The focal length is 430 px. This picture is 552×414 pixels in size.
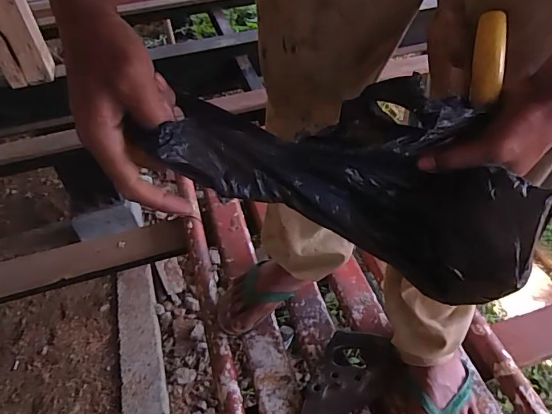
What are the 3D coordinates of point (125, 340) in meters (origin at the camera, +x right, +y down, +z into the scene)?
(-0.661, 0.589, 1.901)

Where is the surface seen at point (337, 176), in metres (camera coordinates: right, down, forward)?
(0.056, -0.028, 0.389)

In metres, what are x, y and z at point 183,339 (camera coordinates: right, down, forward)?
(-0.418, 0.599, 1.955)

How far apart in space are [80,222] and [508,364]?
1986mm

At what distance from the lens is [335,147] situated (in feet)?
1.193

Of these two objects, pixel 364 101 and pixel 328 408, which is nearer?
pixel 364 101

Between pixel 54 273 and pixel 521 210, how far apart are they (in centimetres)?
99.7

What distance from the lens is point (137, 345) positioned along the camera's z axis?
1891 mm

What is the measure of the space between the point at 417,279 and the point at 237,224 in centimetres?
66.9

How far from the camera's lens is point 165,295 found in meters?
2.118

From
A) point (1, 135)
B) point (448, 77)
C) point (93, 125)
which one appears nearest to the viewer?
point (93, 125)

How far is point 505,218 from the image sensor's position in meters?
0.325

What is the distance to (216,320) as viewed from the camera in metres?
0.827

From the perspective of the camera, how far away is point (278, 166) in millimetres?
381

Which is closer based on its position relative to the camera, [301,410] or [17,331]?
[301,410]

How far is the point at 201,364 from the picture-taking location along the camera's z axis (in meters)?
1.863

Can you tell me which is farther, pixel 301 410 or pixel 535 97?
pixel 301 410

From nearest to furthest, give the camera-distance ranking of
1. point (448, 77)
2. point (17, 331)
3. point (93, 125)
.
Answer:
point (93, 125)
point (448, 77)
point (17, 331)

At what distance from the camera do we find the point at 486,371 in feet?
2.492

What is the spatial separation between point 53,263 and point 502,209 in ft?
3.238

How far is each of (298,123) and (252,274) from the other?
0.380 metres

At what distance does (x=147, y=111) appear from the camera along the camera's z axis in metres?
0.304

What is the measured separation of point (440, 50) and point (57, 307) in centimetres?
215.5
